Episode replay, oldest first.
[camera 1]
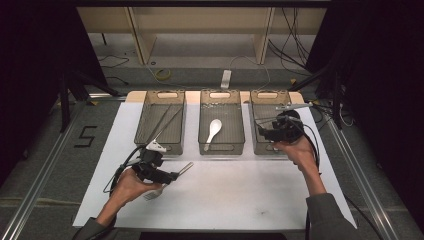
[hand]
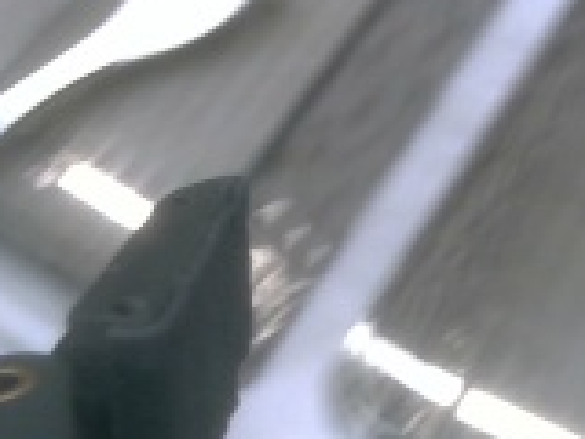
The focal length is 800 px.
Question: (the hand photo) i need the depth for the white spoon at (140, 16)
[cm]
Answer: 28.5 centimeters

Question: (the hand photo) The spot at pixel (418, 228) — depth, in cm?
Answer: 24.7 centimeters

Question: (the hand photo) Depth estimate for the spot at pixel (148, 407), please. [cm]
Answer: 7.1 centimeters

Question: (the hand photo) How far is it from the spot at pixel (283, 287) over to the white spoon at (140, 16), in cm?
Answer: 11.4 centimeters

